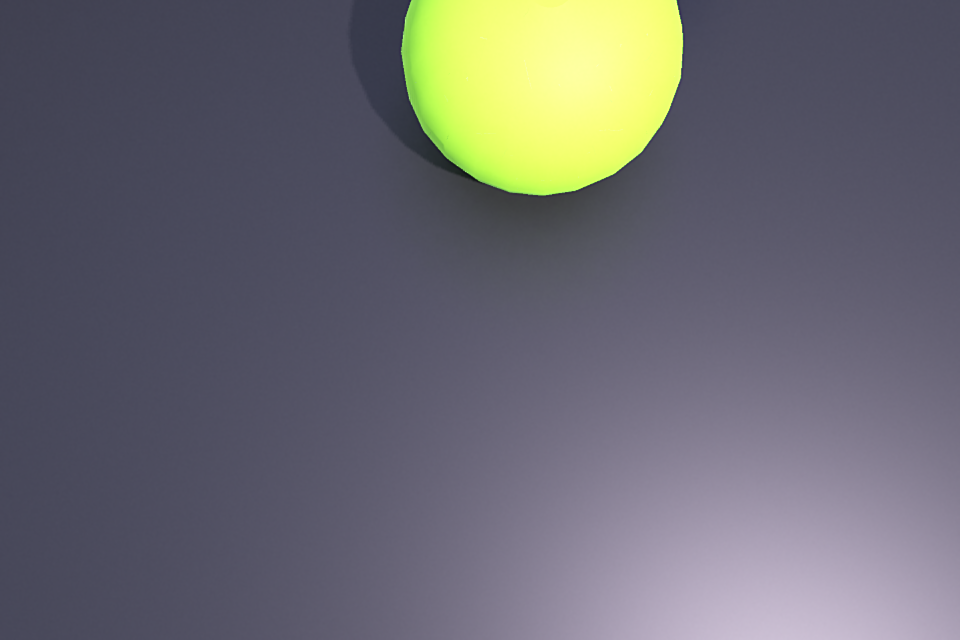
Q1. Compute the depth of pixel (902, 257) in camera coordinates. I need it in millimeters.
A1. It's 288 mm away.

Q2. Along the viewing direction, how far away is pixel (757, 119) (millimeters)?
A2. The camera is 296 mm from pixel (757, 119).

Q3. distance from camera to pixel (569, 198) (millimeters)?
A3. Depth: 292 mm.

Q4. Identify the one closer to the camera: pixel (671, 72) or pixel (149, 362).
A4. Going with pixel (671, 72).

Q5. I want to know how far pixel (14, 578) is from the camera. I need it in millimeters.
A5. It's roughly 272 mm from the lens.

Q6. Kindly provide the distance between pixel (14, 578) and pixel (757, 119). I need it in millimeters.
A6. Estimated: 282 mm.

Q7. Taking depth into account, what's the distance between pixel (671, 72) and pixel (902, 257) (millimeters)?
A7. It comes to 109 mm.

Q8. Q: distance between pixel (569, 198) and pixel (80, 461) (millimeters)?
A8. 179 mm

